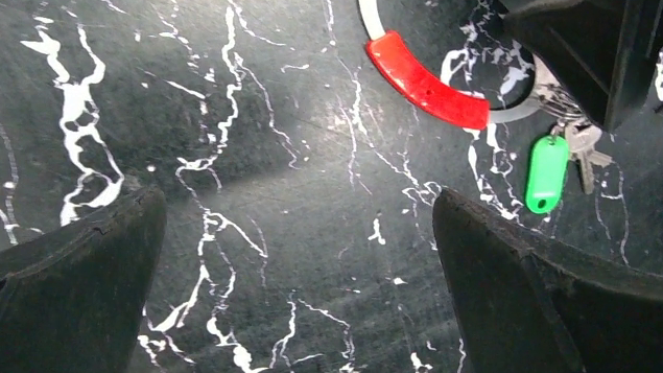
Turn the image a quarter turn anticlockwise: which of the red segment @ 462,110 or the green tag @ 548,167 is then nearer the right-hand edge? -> the green tag
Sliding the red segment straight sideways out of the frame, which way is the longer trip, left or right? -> left
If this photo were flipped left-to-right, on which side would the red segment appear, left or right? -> left
